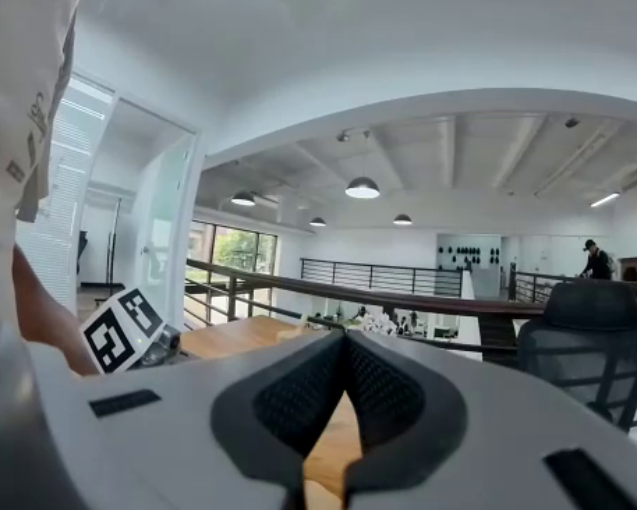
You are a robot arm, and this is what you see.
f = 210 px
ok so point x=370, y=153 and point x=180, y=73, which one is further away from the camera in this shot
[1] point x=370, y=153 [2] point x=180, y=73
1
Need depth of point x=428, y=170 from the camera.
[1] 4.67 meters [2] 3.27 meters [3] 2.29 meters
1
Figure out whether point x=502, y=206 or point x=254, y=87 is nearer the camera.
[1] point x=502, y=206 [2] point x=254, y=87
2
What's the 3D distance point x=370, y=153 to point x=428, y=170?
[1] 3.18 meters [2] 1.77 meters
2
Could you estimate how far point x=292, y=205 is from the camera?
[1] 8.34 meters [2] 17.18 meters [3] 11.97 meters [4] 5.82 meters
4
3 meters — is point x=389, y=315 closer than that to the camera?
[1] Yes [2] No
1
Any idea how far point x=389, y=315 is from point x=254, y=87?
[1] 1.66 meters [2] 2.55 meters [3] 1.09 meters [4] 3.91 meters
2
